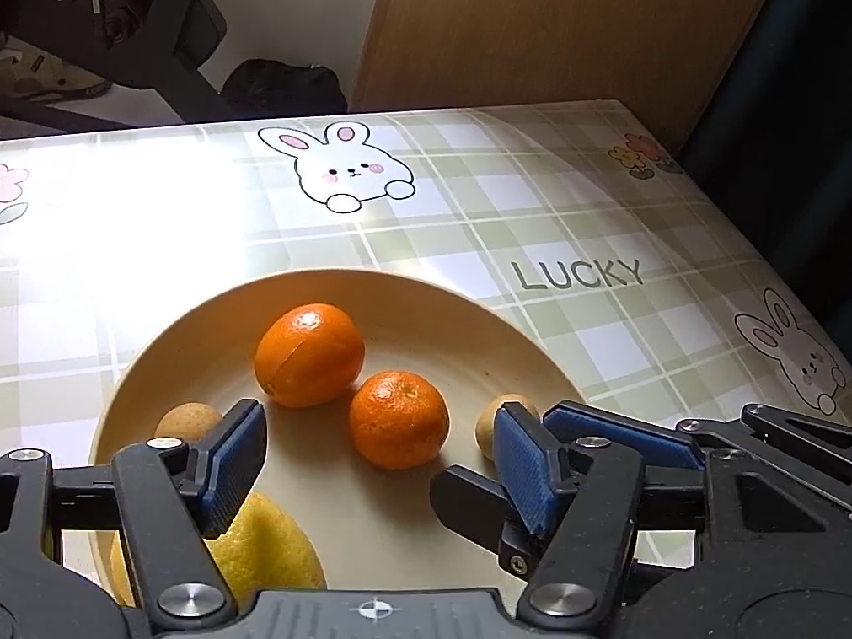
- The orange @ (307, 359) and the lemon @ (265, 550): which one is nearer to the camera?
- The lemon.
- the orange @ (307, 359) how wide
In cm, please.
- 4.1cm.
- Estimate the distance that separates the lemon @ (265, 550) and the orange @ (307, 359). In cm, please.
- 8.2cm.
